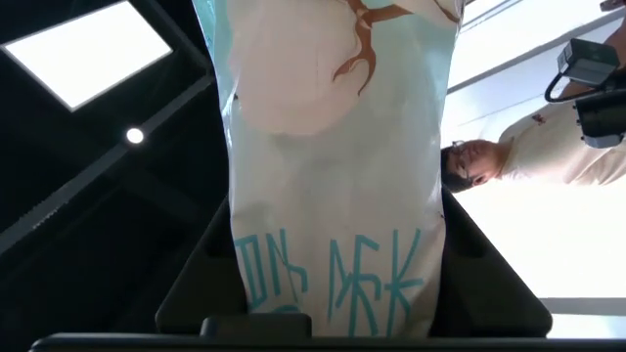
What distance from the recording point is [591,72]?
1.085ft

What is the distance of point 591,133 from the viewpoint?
14.25 inches

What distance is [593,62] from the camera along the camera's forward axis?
0.324 m
